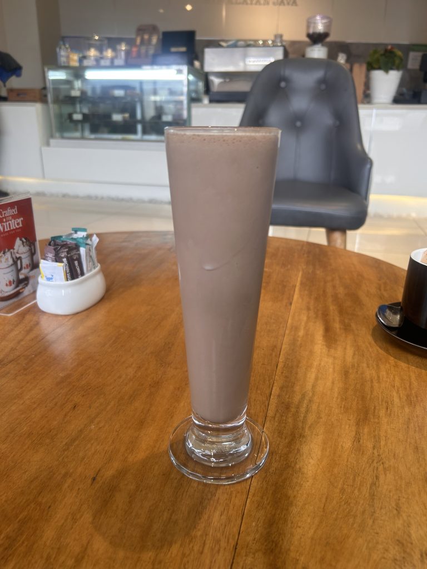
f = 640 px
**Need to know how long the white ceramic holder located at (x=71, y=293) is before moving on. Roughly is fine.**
Around 9 cm

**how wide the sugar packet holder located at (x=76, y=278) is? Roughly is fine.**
Around 8 cm

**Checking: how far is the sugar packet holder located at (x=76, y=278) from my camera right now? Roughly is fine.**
Around 79 cm

